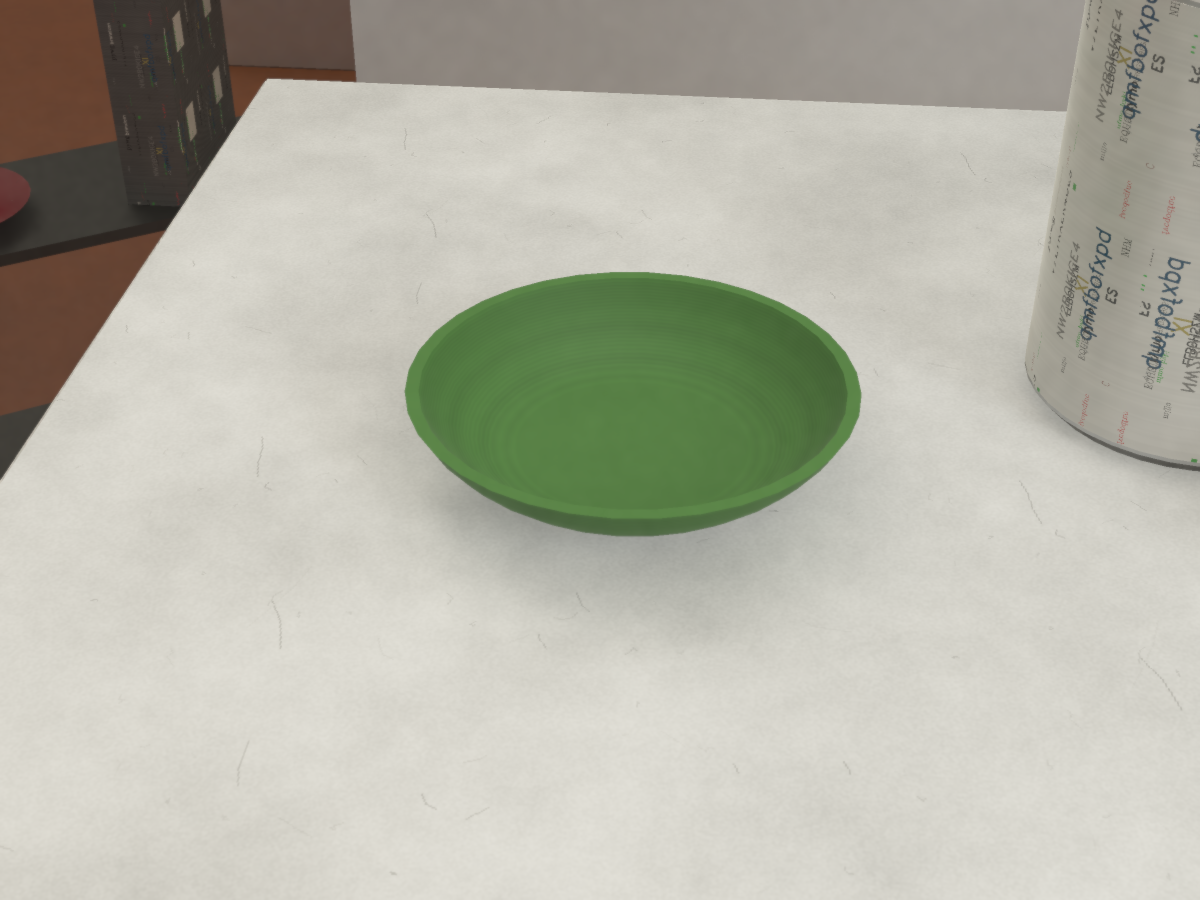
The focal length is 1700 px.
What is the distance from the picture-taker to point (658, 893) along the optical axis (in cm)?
28.1

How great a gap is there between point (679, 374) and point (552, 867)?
0.150 meters

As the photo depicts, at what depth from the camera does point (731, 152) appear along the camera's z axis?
1.695 ft

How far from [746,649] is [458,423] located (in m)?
0.088

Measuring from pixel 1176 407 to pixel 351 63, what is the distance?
2455 millimetres

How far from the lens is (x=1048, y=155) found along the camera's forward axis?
516mm

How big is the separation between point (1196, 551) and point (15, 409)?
1729 mm

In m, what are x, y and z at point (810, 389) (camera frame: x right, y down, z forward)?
(0.048, -0.014, 0.383)

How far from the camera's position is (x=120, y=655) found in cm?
32.9

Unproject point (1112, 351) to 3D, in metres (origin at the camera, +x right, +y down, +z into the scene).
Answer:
(0.112, -0.022, 0.371)

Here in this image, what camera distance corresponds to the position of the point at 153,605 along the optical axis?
34.1cm

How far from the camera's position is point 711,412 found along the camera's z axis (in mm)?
392

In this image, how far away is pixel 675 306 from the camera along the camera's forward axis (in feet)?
1.341

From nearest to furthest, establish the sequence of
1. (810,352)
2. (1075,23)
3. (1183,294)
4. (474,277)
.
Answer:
(1183,294) < (810,352) < (474,277) < (1075,23)

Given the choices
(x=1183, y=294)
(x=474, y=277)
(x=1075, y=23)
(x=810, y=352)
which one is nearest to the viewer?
(x=1183, y=294)

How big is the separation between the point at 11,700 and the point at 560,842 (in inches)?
4.30

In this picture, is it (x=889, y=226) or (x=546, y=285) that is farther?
(x=889, y=226)

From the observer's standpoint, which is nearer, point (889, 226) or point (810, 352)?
point (810, 352)

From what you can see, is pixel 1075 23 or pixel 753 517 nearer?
pixel 753 517

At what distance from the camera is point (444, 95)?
1.811 ft

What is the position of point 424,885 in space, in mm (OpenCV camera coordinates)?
(-29, 72, 282)

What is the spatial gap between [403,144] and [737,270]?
126 mm

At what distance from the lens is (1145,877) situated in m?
0.284
